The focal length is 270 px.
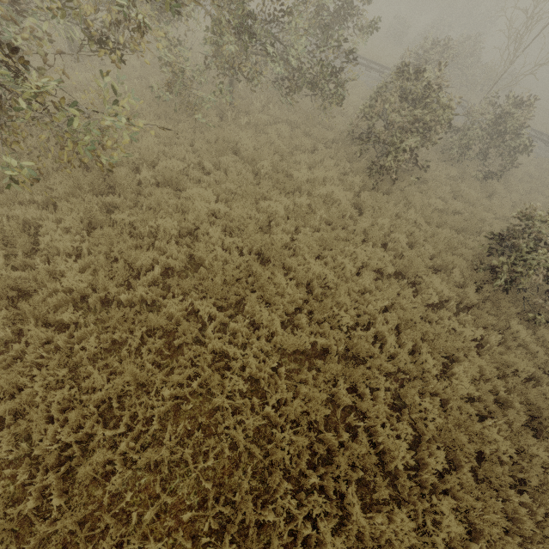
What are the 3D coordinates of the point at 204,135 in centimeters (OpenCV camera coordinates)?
(-236, -472, 931)

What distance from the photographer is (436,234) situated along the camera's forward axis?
9.82 meters

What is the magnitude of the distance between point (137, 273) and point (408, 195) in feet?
31.7

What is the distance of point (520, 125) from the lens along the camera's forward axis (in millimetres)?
12009

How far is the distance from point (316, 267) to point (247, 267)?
1.79 m

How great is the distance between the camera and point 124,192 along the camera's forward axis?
7.27m

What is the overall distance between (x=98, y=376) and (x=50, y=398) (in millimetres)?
688

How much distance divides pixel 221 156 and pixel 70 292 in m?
6.16

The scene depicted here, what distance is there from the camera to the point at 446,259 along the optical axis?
28.6 ft

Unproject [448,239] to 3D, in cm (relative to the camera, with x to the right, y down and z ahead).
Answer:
(576, -117, 914)

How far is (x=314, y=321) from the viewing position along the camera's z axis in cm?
652

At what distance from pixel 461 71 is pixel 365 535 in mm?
29211

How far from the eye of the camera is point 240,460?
471 centimetres

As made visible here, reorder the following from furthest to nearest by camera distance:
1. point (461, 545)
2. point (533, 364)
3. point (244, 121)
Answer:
1. point (244, 121)
2. point (533, 364)
3. point (461, 545)

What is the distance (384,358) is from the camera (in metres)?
6.15

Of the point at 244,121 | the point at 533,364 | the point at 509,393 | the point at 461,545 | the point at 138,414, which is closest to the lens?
the point at 138,414

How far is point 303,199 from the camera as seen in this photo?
846 cm

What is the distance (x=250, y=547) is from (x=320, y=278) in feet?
18.0

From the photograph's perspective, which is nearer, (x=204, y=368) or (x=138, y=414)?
(x=138, y=414)

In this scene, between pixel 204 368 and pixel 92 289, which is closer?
pixel 204 368

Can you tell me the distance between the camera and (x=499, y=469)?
5.33 meters

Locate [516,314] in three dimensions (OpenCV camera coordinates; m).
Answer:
(7.72, 1.28, 8.78)

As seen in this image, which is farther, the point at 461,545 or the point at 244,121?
the point at 244,121
